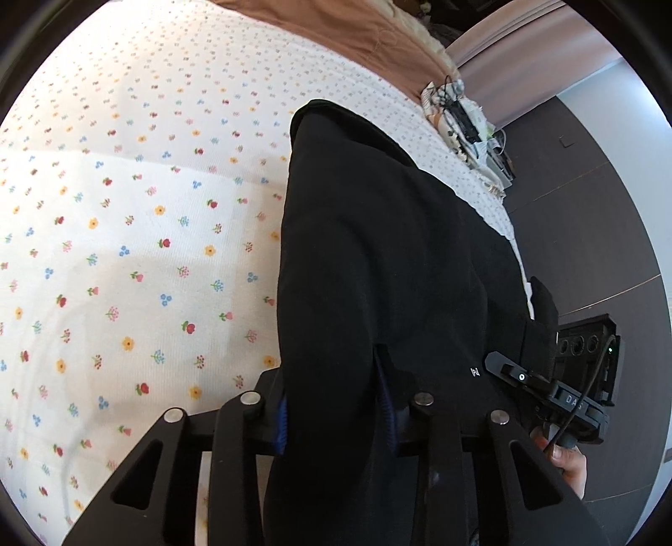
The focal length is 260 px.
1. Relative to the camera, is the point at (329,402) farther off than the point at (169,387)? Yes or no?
No.
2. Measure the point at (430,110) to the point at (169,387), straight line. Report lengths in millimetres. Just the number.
727
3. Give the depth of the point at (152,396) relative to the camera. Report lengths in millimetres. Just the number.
112
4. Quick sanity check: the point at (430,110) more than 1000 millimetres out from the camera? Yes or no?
No.
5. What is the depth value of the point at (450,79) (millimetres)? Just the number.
502
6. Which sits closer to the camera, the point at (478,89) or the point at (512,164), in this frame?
point at (478,89)
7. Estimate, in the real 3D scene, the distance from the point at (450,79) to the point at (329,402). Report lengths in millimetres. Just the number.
819
